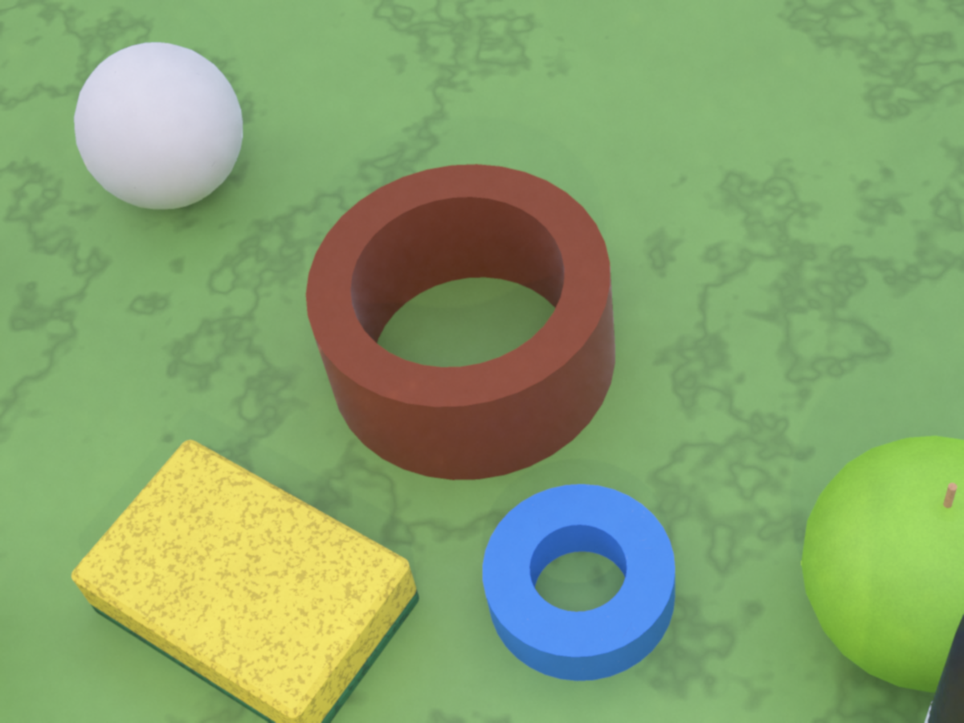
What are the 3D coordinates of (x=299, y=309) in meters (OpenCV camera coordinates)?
(-0.072, -0.020, 0.602)

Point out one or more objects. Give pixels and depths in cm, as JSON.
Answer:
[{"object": "ball", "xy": [158, 125], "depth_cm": 58.9}]

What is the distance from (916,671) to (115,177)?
35.1cm

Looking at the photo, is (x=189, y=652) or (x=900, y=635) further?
(x=189, y=652)

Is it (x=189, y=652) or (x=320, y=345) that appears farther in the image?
(x=320, y=345)

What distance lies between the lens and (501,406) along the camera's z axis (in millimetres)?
513

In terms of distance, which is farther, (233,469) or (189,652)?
(233,469)

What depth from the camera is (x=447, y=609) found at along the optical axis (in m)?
0.521

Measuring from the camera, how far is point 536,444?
540mm

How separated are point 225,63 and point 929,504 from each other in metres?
0.387

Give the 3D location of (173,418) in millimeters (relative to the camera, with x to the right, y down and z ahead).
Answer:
(-116, 22, 578)

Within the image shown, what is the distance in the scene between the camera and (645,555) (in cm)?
50.3

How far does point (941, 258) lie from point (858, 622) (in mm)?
188

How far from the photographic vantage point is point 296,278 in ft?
2.005

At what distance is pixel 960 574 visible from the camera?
1.426 feet

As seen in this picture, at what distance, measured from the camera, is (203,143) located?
23.55 inches

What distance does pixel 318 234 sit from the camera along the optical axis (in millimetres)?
623

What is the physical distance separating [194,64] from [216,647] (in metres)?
0.238
